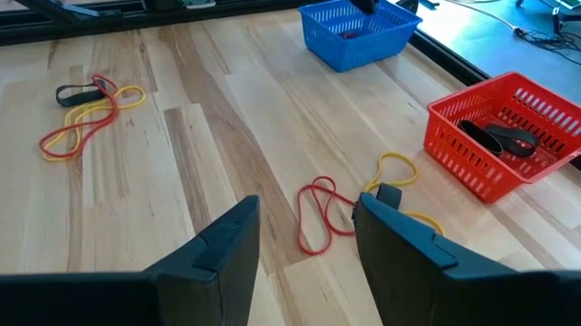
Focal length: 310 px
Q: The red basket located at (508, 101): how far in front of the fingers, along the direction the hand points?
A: 0.275 metres along the approach axis.
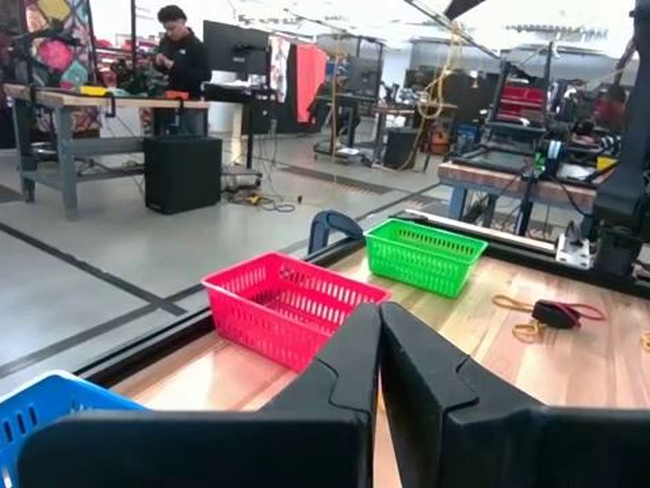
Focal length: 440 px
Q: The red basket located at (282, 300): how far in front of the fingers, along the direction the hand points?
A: 0.342 metres along the approach axis.
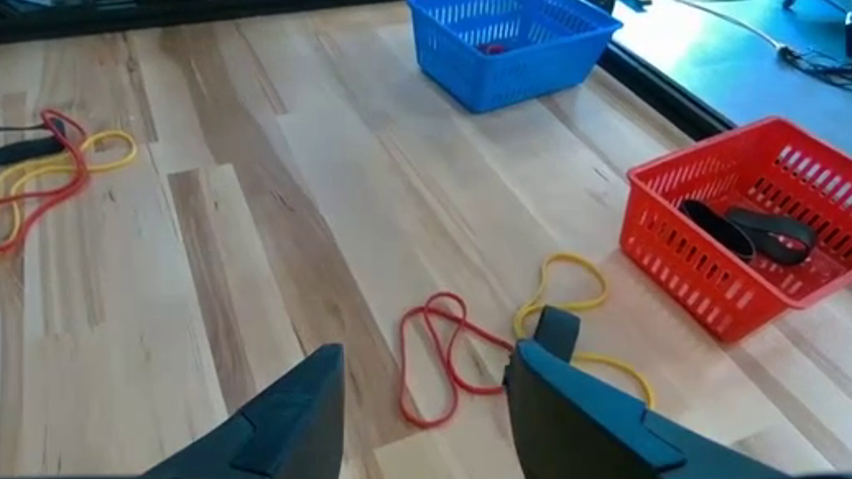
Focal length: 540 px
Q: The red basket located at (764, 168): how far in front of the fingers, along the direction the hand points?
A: 0.279 metres along the approach axis.
